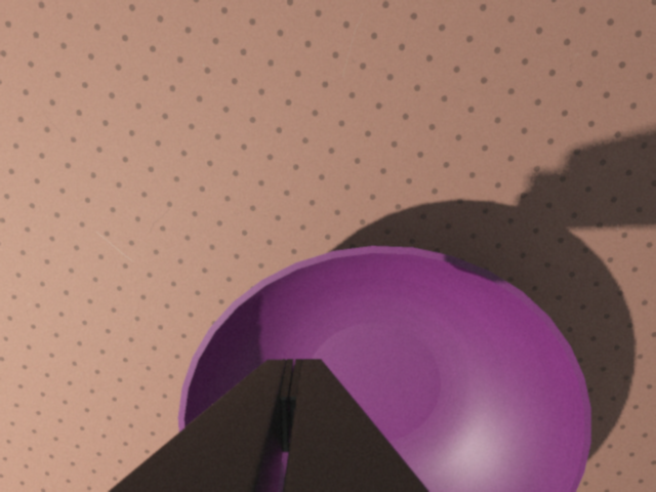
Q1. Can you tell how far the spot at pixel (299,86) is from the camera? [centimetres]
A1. about 20.8 centimetres

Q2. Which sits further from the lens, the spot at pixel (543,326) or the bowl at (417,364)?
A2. the bowl at (417,364)

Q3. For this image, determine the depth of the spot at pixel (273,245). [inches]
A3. about 9.0 inches

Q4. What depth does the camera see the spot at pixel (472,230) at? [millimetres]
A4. about 221 millimetres

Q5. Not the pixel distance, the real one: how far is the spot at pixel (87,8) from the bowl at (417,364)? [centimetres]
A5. about 26.0 centimetres

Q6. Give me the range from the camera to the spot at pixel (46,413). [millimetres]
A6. about 263 millimetres

